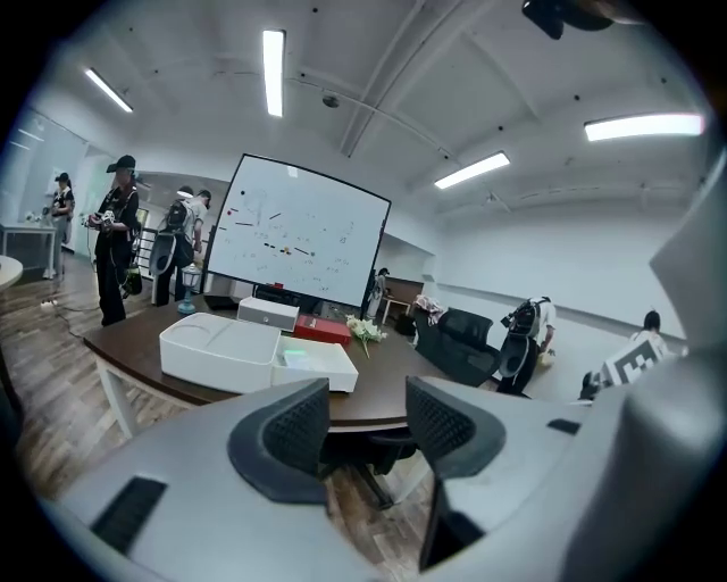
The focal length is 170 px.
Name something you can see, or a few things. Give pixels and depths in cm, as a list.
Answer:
- container (222,348): 31.1 cm

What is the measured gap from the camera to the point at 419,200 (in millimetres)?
3556

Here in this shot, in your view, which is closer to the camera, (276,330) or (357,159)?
(276,330)

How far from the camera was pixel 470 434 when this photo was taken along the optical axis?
0.043 m

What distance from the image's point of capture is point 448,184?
7.482 ft

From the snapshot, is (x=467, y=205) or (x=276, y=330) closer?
(x=276, y=330)

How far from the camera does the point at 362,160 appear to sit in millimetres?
3028

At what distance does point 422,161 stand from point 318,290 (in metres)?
3.129

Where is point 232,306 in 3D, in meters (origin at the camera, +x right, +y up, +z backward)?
(-0.653, -0.070, -0.714)

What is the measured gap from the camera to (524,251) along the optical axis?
7.166 ft

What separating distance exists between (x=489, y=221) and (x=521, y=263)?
1.144 meters

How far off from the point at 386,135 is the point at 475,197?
1.997 meters

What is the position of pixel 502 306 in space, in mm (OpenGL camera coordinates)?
(2320, -243, -2453)

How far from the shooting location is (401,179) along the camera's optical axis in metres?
3.349

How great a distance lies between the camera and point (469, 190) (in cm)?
271.1

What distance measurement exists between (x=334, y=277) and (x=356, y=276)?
0.532 ft

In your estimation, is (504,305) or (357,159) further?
(357,159)

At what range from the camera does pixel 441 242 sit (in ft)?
12.703
